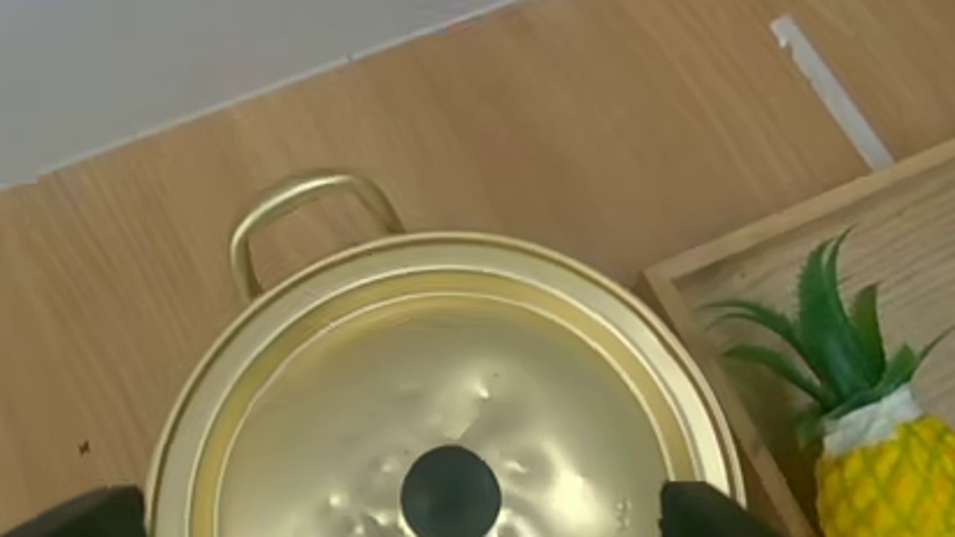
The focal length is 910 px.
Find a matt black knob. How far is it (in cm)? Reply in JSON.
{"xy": [454, 496], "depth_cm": 25.1}
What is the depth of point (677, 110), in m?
0.395
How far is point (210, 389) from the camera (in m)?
0.265
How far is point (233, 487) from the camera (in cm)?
26.1
